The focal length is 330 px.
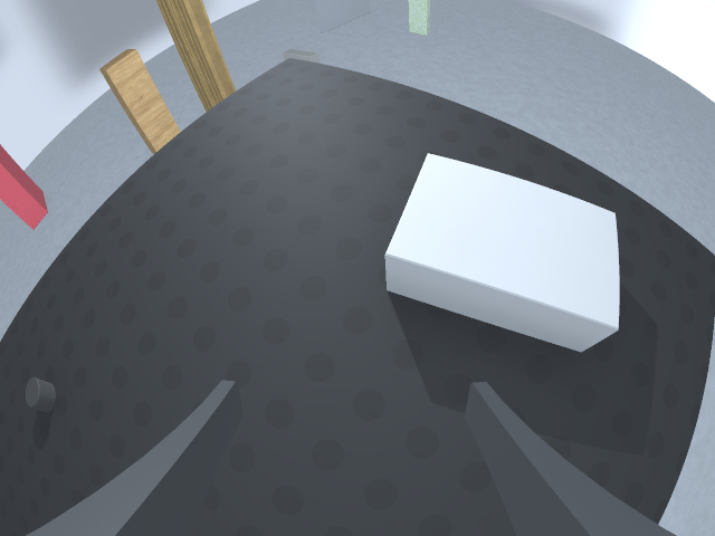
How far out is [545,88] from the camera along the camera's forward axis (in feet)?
5.72

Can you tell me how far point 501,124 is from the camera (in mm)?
282

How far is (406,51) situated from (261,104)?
2.30 metres

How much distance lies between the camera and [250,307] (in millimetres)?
212

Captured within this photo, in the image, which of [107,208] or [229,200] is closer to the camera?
[229,200]

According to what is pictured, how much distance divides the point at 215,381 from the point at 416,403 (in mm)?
126

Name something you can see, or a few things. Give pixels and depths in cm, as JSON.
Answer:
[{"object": "cylinder", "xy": [40, 394], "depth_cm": 16.8}, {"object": "box", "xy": [507, 254], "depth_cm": 16.2}]

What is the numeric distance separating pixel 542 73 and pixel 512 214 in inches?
100.08

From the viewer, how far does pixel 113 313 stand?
221 millimetres

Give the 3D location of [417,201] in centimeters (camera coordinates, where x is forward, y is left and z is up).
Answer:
(18.5, -3.5, 3.8)

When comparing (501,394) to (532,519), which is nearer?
(532,519)

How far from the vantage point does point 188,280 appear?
0.749 feet

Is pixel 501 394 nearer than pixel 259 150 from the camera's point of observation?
Yes

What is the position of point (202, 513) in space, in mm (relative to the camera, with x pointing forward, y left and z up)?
(146, 95, -150)

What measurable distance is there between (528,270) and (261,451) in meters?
0.18

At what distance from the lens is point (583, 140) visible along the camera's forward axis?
1.47 m

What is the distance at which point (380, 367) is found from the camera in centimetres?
18.5

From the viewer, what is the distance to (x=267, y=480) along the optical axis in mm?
157
